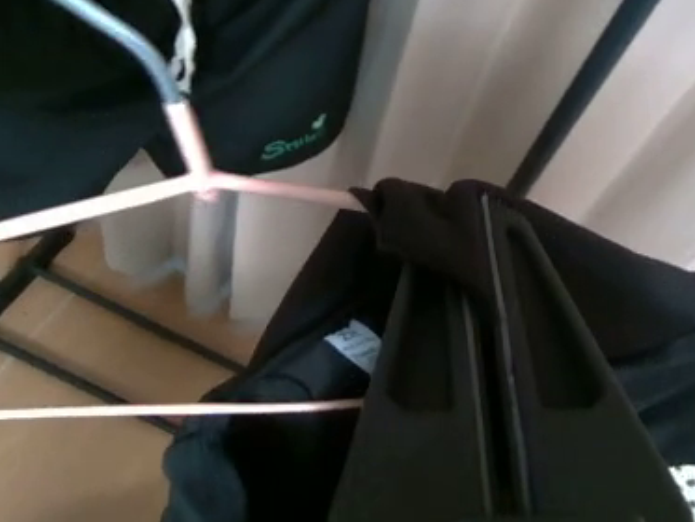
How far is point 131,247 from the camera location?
1247mm

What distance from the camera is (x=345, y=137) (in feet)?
2.685

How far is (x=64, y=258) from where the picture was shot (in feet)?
4.204

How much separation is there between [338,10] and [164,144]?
23.4cm

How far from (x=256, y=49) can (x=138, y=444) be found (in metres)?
0.780

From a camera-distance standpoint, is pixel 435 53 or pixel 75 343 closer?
pixel 435 53

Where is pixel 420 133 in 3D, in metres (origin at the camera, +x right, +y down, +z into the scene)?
(0.093, -0.163, 0.755)

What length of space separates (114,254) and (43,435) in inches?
14.19

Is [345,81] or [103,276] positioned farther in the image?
[103,276]

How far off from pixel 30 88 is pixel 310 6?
247 millimetres

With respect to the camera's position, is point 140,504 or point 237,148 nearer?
point 237,148

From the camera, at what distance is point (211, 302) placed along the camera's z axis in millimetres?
1314

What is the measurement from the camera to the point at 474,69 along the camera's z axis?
646mm

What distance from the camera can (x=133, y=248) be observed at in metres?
1.255

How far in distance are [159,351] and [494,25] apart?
2.949 feet

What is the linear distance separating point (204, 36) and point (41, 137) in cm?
17.8

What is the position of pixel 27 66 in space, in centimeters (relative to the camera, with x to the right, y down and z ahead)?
(-25.7, -15.8, 51.4)

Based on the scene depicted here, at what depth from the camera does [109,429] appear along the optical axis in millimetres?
1093

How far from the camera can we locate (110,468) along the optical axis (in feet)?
3.478

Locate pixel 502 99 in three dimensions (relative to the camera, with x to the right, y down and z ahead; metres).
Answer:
(0.176, -0.185, 0.665)

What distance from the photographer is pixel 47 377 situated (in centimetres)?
111.0
